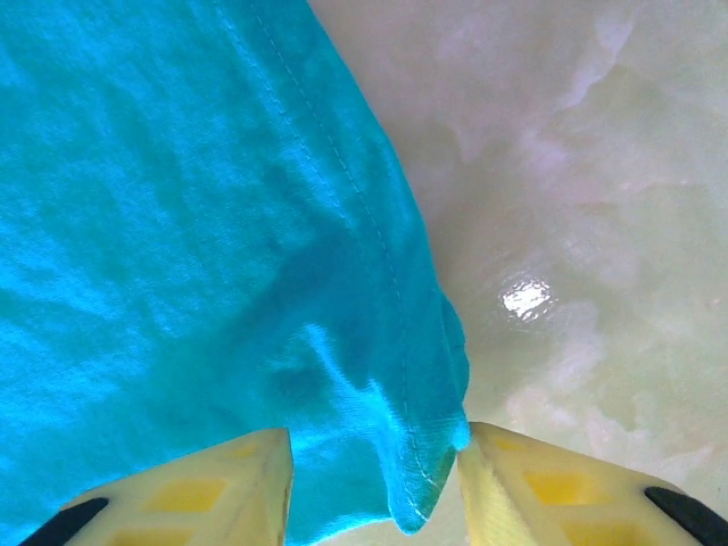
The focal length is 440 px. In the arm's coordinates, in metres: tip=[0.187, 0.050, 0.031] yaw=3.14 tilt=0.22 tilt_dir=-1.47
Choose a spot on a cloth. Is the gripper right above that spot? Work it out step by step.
Cloth: at (218, 272)
Spot straight below the gripper: (376, 420)
Offset right in the image: about -0.036 m
Offset up in the image: about 0.034 m
Image right, in the arm's axes = (cos(yaw), sin(yaw)) = (cos(3.14), sin(3.14)) = (-1.000, 0.002)
Image up, in the arm's axes = (-sin(yaw), cos(yaw)) = (-0.002, -1.000)
Move = offset right * image right + offset up * image up = -0.036 * (-1.000, 0.002) + 0.034 * (-0.002, -1.000) = (0.036, -0.034) m
New position = tip + move = (0.187, 0.050) + (0.036, -0.034) = (0.223, 0.016) m
Distance to move = sqrt(0.036^2 + (-0.034)^2) = 0.050 m
Lined up (within 0.02 m)? 0.050 >= 0.02, so no
